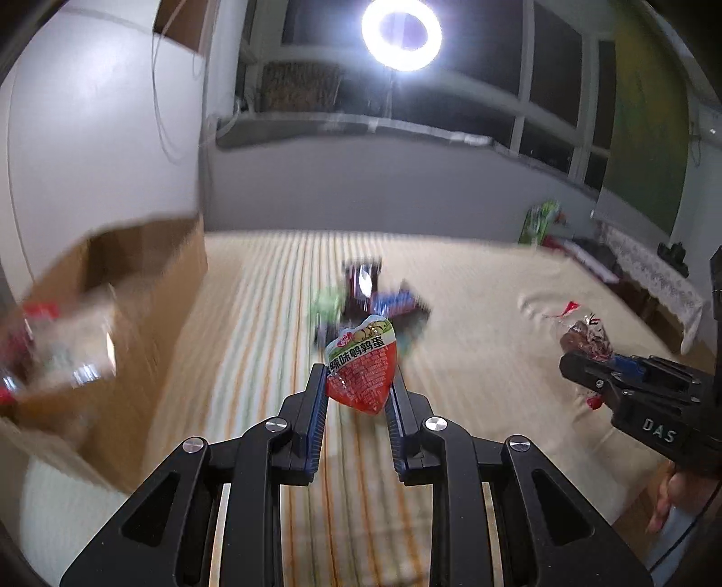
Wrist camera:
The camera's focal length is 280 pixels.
Question: Estimate depth: pixel (x=270, y=443).
Answer: 6.9 centimeters.

Question: how far away is pixel (x=415, y=536) from pixel (x=280, y=103)
Answer: 147.1 centimeters.

Question: Is pixel (x=409, y=117) or pixel (x=280, y=103) the nearer one?
Answer: Pixel (x=280, y=103).

Question: In this picture, how far from the camera is pixel (x=421, y=486)?
Answer: 12.1 centimeters.

